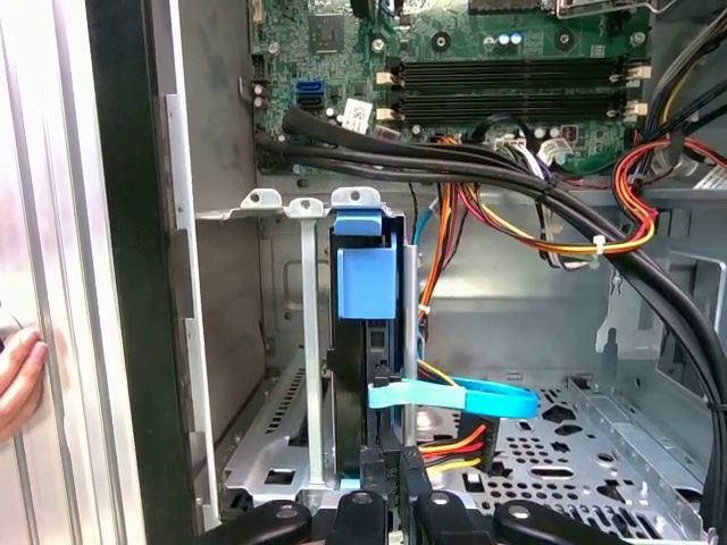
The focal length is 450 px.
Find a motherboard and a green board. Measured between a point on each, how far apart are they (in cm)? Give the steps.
Motherboard: at (420, 68), depth ≈ 27.5 cm
Green board: at (289, 31), depth ≈ 28.0 cm
Offset in the image plane ≈ 8.6 cm
Depth offset = 28.0 - 27.5 = 0.5 cm
Straight-line distance = √(offset in the image plane² + depth offset²) = √(8.6² + 0.5²) = 8.6 cm
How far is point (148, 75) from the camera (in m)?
0.14
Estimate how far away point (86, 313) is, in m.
0.34
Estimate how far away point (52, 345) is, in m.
0.35
